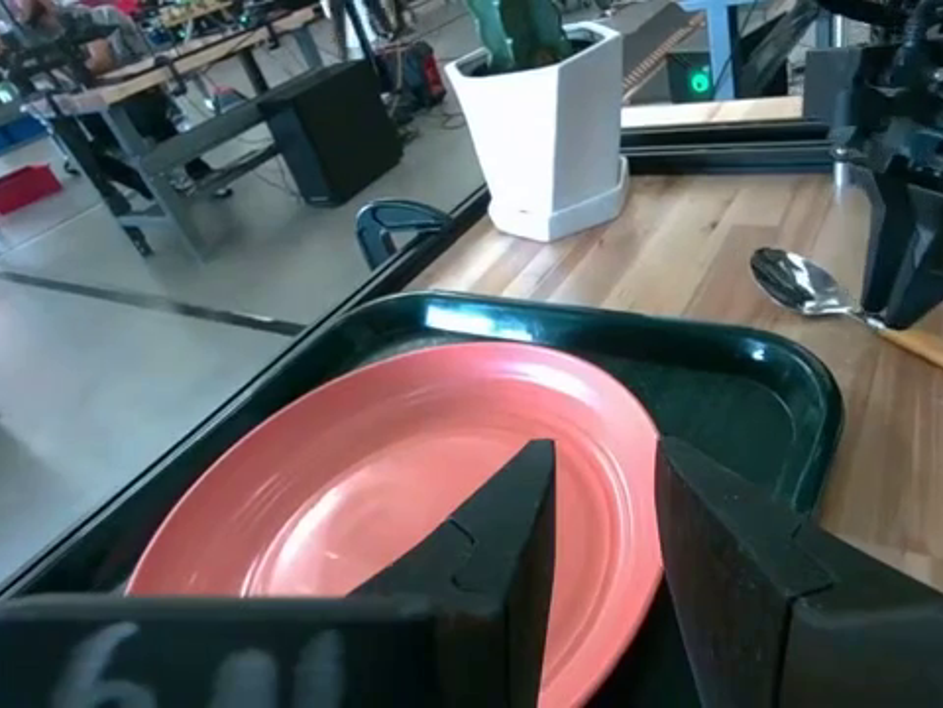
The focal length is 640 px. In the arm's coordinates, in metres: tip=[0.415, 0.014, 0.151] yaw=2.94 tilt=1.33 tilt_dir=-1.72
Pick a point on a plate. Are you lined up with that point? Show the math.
Plate: at (393, 490)
Where the gripper would land if lowered vertically: below the picture
Gap right in the picture ≈ -0.132 m
Gap up in the picture ≈ 0.162 m
Picture right, in the arm's axes = (cos(yaw), sin(yaw)) = (cos(2.94), sin(2.94)) = (-0.980, 0.200)
Picture up, in the arm's axes = (-sin(yaw), cos(yaw)) = (-0.200, -0.980)
Move = gap right * picture right + gap up * picture up = -0.132 * (-0.980, 0.200) + 0.162 * (-0.200, -0.980) = (0.097, -0.185) m
New position = tip + move = (0.415, 0.014) + (0.097, -0.185) = (0.512, -0.171) m
Distance to move = sqrt(0.097^2 + (-0.185)^2) = 0.209 m
Lined up (within 0.02 m)? 0.209 >= 0.02, so no
